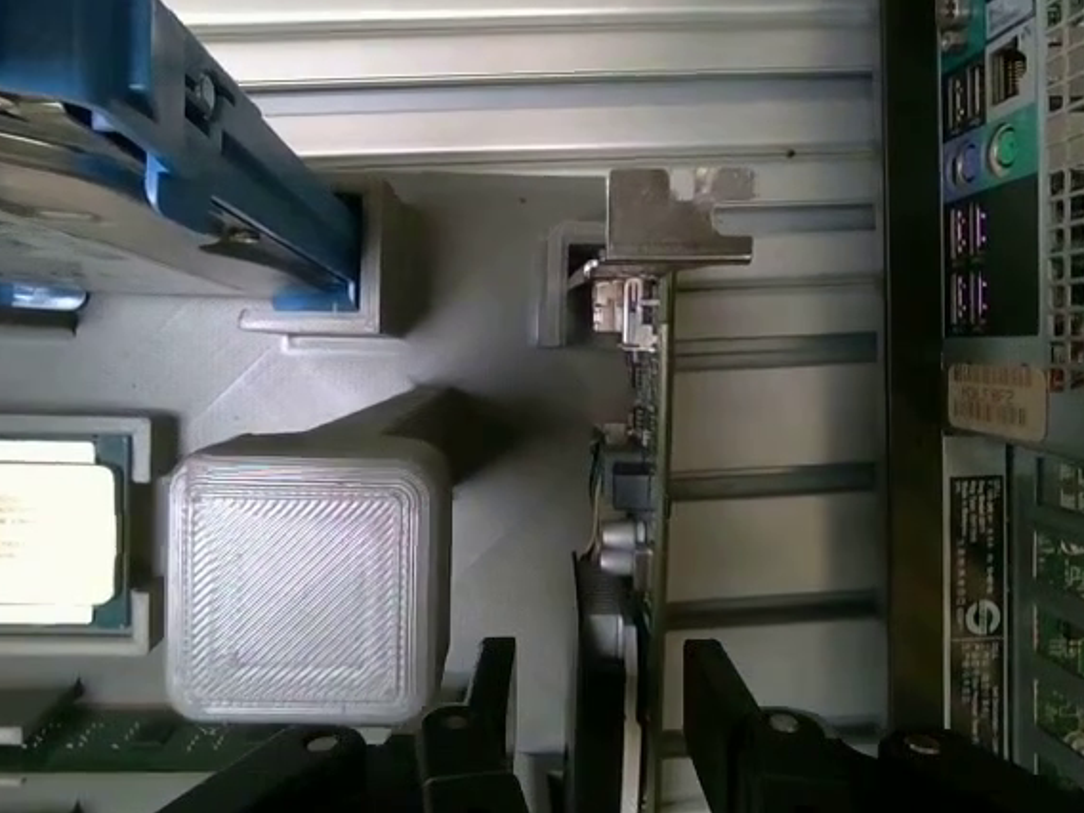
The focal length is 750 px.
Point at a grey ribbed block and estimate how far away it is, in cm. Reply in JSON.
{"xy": [308, 573], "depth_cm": 7.5}
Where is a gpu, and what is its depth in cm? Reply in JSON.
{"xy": [630, 458], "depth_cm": 15.5}
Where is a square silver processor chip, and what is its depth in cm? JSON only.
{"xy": [41, 523], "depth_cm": 19.8}
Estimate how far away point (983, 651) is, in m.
0.21
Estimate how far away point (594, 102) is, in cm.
22.1
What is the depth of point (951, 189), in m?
0.20
